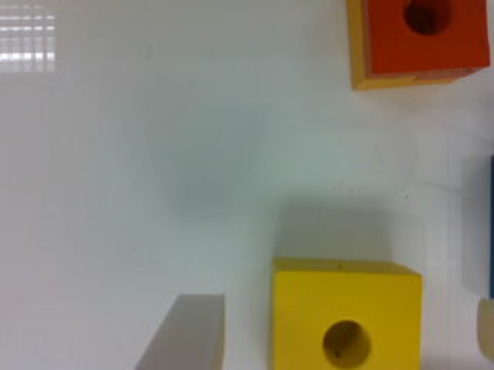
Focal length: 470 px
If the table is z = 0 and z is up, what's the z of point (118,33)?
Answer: Its height is 0.0 cm.
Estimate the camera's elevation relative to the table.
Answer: The camera is at 19.0 cm.
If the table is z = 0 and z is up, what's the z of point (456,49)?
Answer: Its height is 2.9 cm.
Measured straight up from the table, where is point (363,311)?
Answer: Its height is 2.9 cm.
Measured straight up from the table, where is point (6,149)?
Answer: It's 0.0 cm up.
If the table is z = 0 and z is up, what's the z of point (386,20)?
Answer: It's 2.9 cm up.
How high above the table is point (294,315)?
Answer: Its height is 2.9 cm.
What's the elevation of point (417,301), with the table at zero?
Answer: It's 2.9 cm up.
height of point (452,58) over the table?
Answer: It's 2.9 cm up.
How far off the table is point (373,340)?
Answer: It's 2.9 cm up.
